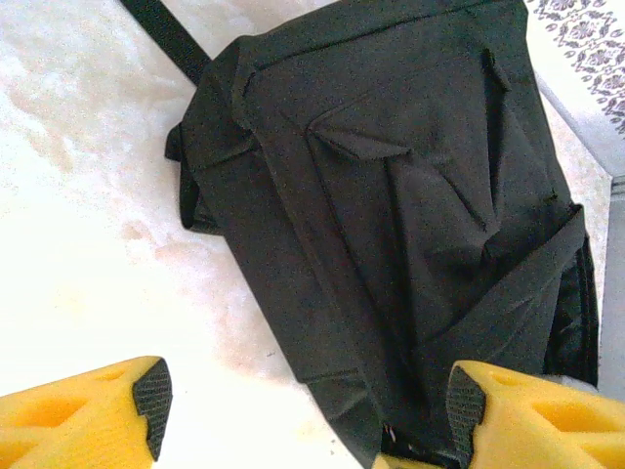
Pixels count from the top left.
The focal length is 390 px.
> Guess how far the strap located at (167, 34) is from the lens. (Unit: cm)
26.9
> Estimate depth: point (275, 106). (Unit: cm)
19.2
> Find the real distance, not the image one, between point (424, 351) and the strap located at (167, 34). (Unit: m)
0.268
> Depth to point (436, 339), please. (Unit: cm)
20.6
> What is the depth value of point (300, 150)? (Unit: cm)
19.8
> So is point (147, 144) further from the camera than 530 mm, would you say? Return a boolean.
False
